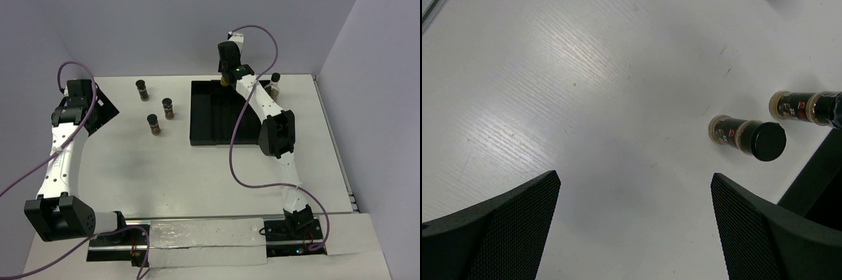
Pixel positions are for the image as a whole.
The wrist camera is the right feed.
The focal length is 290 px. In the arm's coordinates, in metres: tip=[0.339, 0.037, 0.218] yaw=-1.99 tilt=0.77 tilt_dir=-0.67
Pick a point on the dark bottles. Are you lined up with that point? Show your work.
Dark bottles: pixel (748, 135)
Spot straight below the gripper: (601, 133)
Gap right in the image ≈ 0.141 m
Gap up in the image ≈ 0.007 m
Image right, in the arm's axes = (cos(yaw), sin(yaw)) = (cos(-1.99), sin(-1.99)) = (-0.407, -0.913)
Image up, in the arm's axes = (-sin(yaw), cos(yaw)) = (0.913, -0.407)
Move = gap right × image right + gap up × image up = 0.141 × (-0.407, -0.913) + 0.007 × (0.913, -0.407) = (-0.051, -0.132) m
Target = tip + move = (0.339, 0.037) + (-0.051, -0.132) = (0.288, -0.095) m
Length of the move = √((-0.051)² + (-0.132)²) = 0.142 m
Lined up (within 0.02 m)? 0.142 ≥ 0.02, so no
